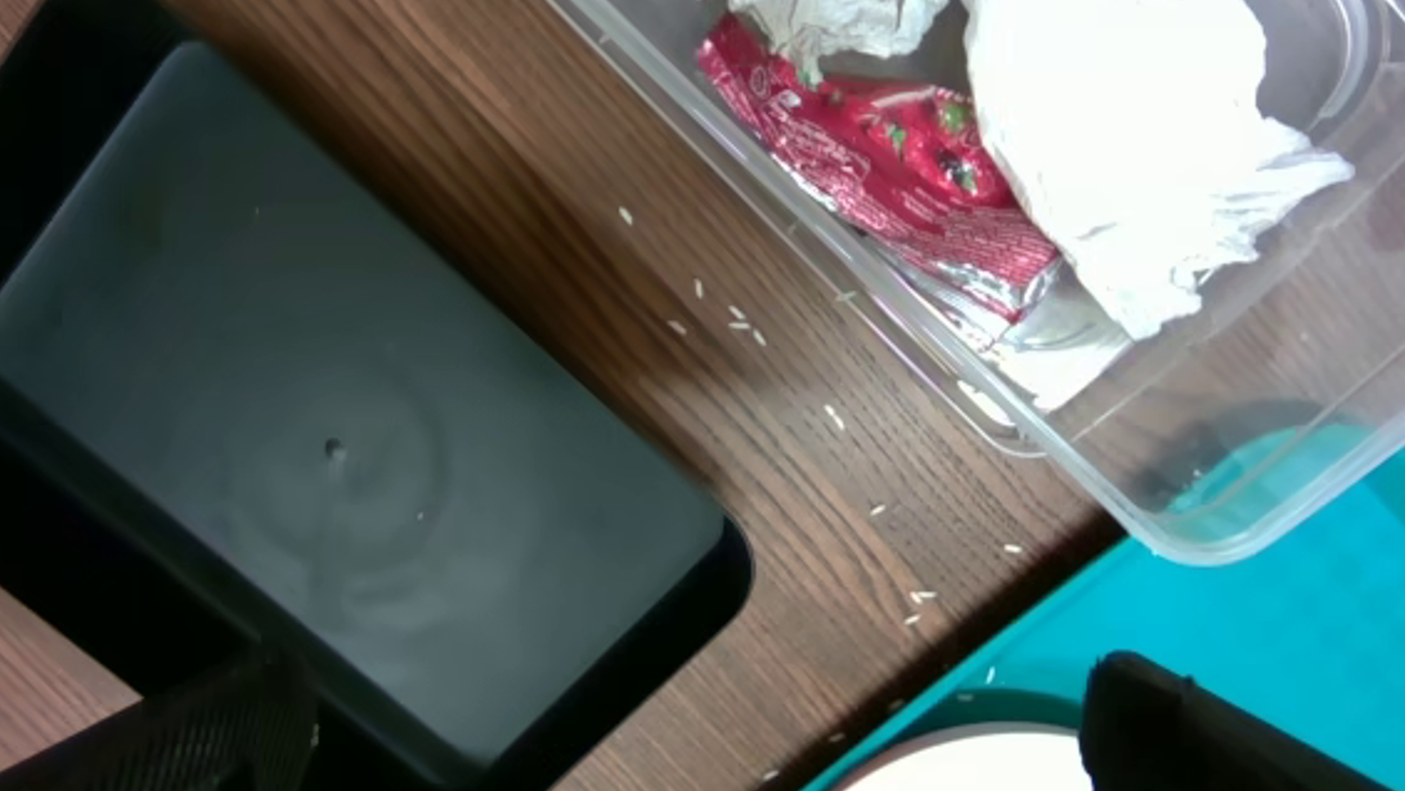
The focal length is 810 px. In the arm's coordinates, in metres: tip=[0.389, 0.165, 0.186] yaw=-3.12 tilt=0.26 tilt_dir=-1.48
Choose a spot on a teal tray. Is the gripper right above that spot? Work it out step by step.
Teal tray: at (1331, 633)
Going straight down, the gripper lands at: (709, 387)
Error right in the picture ≈ 0.228 m
Error up in the picture ≈ -0.087 m
Picture right, in the arm's axes = (cos(yaw), sin(yaw)) = (cos(-3.12), sin(-3.12)) = (-1.000, -0.022)
Picture up, in the arm's axes = (-sin(yaw), cos(yaw)) = (0.022, -1.000)
Move = error right × picture right + error up × picture up = 0.228 × (-1.000, -0.022) + (-0.087) × (0.022, -1.000) = (-0.230, 0.082) m
New position = tip + move = (0.389, 0.165) + (-0.230, 0.082) = (0.159, 0.247) m
Length of the move = √((-0.230)² + 0.082²) = 0.244 m
Lined up (within 0.02 m)? 0.244 ≥ 0.02, so no
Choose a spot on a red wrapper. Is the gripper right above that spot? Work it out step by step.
Red wrapper: at (874, 143)
Going straight down, the gripper lands at: (709, 387)
Error right in the picture ≈ 0.048 m
Error up in the picture ≈ 0.079 m
Picture right, in the arm's axes = (cos(yaw), sin(yaw)) = (cos(-3.12), sin(-3.12)) = (-1.000, -0.022)
Picture up, in the arm's axes = (-sin(yaw), cos(yaw)) = (0.022, -1.000)
Move = error right × picture right + error up × picture up = 0.048 × (-1.000, -0.022) + 0.079 × (0.022, -1.000) = (-0.046, -0.080) m
New position = tip + move = (0.389, 0.165) + (-0.046, -0.080) = (0.343, 0.085) m
Length of the move = √((-0.046)² + (-0.080)²) = 0.092 m
Lined up (within 0.02 m)? 0.092 ≥ 0.02, so no
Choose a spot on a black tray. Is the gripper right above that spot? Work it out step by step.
Black tray: at (38, 511)
Going straight down, the gripper lands at: (709, 387)
Error right in the picture ≈ -0.246 m
Error up in the picture ≈ -0.049 m
Picture right, in the arm's axes = (cos(yaw), sin(yaw)) = (cos(-3.12), sin(-3.12)) = (-1.000, -0.022)
Picture up, in the arm's axes = (-sin(yaw), cos(yaw)) = (0.022, -1.000)
Move = error right × picture right + error up × picture up = -0.246 × (-1.000, -0.022) + (-0.049) × (0.022, -1.000) = (0.245, 0.054) m
New position = tip + move = (0.389, 0.165) + (0.245, 0.054) = (0.634, 0.219) m
Length of the move = √(0.245² + 0.054²) = 0.251 m
Lined up (within 0.02 m)? 0.251 ≥ 0.02, so no
